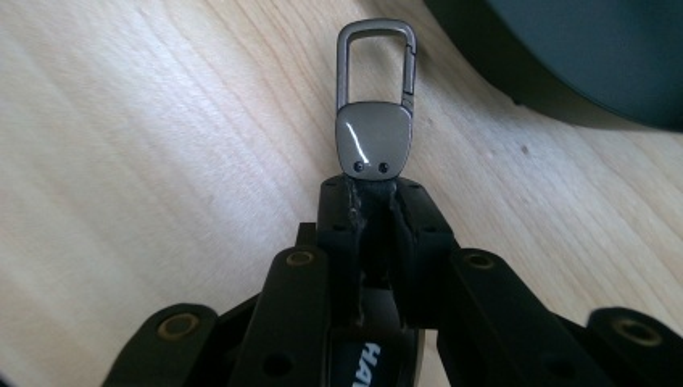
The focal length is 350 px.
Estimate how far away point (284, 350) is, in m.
0.051
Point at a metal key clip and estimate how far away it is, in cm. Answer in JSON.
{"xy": [372, 124], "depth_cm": 7.9}
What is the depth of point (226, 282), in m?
0.120
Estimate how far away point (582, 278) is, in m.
0.121
